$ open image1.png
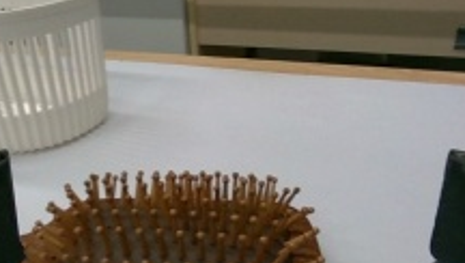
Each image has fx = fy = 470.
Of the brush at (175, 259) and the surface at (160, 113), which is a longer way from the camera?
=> The farther one is the surface at (160, 113).
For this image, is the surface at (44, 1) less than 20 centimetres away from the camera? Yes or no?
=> No.
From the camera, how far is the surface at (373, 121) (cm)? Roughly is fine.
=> The camera is 35 centimetres from the surface at (373, 121).
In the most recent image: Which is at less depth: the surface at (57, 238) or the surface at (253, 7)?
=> That would be the surface at (57, 238).
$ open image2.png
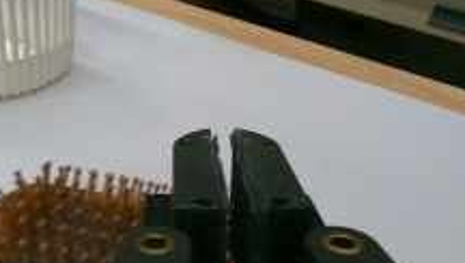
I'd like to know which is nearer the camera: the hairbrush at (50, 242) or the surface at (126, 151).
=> The hairbrush at (50, 242), by the look of it.
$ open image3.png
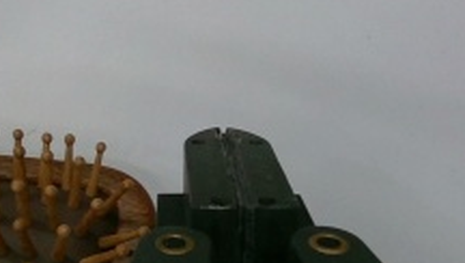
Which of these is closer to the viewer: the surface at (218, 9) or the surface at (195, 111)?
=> The surface at (195, 111) is closer to the camera.
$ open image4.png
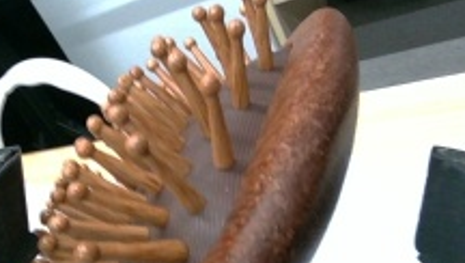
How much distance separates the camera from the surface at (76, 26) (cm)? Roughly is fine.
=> 156 centimetres, roughly.
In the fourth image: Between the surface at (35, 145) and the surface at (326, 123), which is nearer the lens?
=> It's the surface at (326, 123).
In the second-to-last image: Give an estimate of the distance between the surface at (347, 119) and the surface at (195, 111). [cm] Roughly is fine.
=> Looks like 6 centimetres.
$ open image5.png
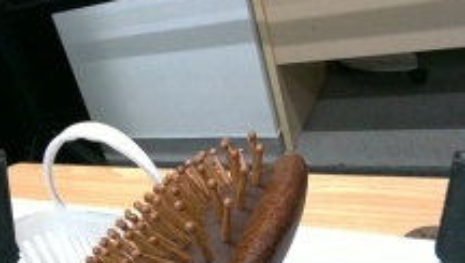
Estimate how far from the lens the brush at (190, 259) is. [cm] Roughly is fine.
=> Its depth is about 14 centimetres.
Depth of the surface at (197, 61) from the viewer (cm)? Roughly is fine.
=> The camera is 153 centimetres from the surface at (197, 61).
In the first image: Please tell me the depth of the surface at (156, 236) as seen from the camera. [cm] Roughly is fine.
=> Depth: 19 centimetres.
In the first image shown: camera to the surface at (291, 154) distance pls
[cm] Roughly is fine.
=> It's about 31 centimetres away.
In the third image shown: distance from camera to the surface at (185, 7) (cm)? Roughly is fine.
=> Estimated at 20 centimetres.
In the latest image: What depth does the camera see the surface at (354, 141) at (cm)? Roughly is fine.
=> Close to 157 centimetres.
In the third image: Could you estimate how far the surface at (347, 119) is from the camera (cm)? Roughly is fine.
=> Close to 17 centimetres.
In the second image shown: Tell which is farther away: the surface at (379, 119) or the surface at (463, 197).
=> The surface at (379, 119) is further away.
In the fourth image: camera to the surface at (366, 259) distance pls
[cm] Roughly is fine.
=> Roughly 23 centimetres.
